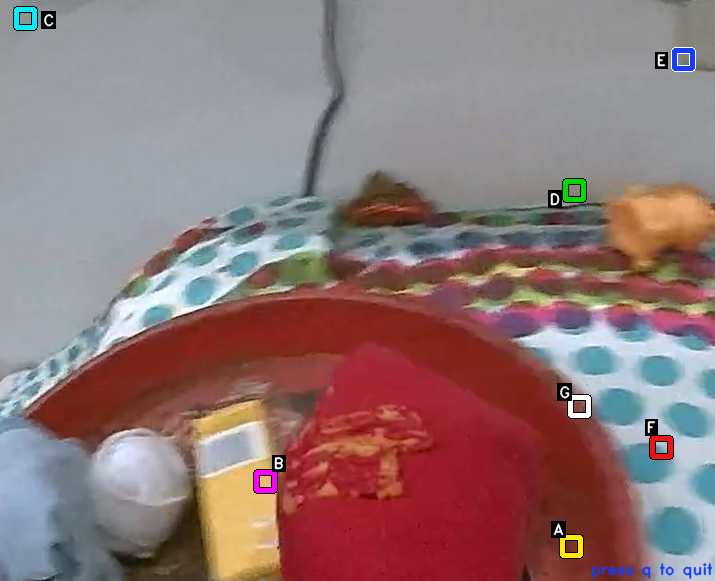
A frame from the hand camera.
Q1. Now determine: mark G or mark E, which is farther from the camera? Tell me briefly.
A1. Mark E, I'd say.

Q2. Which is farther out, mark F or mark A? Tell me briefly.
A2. Mark F is farther.

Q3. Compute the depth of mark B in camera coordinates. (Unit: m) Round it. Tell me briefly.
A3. Looks like 0.21 m.

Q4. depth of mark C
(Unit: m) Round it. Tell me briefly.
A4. That's 0.45 m.

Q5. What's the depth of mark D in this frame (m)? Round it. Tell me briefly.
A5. About 0.45 m.

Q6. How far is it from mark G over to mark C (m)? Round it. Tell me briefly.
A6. That's roughly 0.54 m.

